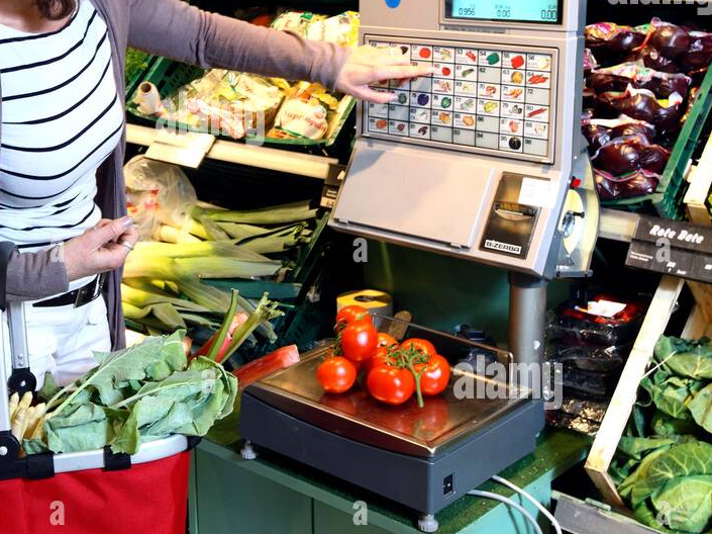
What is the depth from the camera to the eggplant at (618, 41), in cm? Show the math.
Edge pixels: (584, 36), (646, 36)
Real size parallel to the image plane ~ 13.5 cm
Size in pixels = 646 - 584 = 62 px
Focal length ~ 1170 px
Depth = focal length * real size / size in pixels = 1170 * 13.5 / 62 = 254.8 cm
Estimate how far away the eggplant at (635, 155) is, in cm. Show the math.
Edge pixels: (591, 156), (670, 153)
Real size parallel to the image plane ~ 15.6 cm
Size in pixels = sqrt((670 - 591)**2 + (156 - 153)**2) = 79 px
Depth = focal length * real size / size in pixels = 1170 * 15.6 / 79 = 231.0 cm
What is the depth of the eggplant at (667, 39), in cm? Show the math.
Edge pixels: (647, 34), (688, 46)
Real size parallel to the image plane ~ 9.1 cm
Size in pixels = sqrt((688 - 647)**2 + (46 - 34)**2) = 43 px
Depth = focal length * real size / size in pixels = 1170 * 9.1 / 43 = 247.6 cm
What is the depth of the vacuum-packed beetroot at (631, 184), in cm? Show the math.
Edge pixels: (595, 184), (659, 182)
Real size parallel to the image plane ~ 12.5 cm
Size in pixels = sqrt((659 - 595)**2 + (184 - 182)**2) = 64 px
Depth = focal length * real size / size in pixels = 1170 * 12.5 / 64 = 228.5 cm
